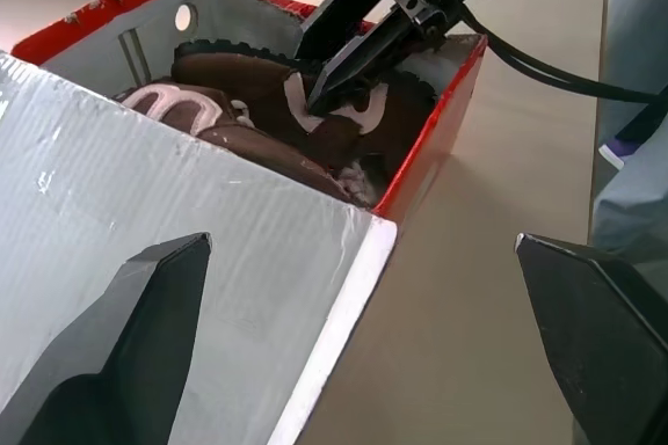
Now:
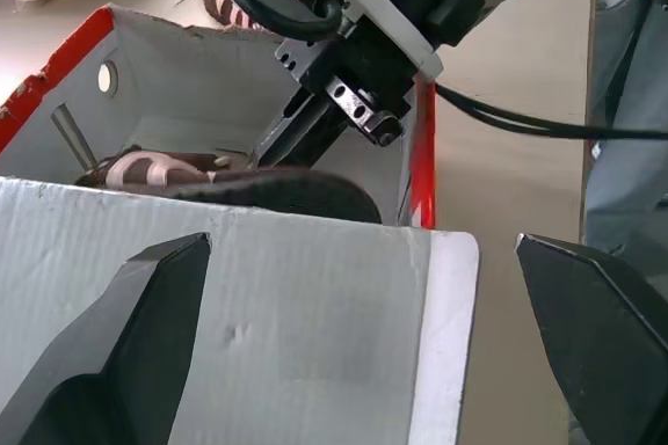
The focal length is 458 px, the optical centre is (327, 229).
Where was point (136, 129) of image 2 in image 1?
hidden
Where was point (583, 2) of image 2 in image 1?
out of view
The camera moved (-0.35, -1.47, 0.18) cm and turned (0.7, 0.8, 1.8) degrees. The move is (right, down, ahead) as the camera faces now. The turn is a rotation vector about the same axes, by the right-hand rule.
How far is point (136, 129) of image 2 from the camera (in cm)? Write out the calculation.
Same point in image 1: hidden, so can't triangulate
Depth ≈ 28.4 cm
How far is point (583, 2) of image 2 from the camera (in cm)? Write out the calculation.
Same point in image 1: out of view, so can't triangulate
Depth ≈ 43.9 cm
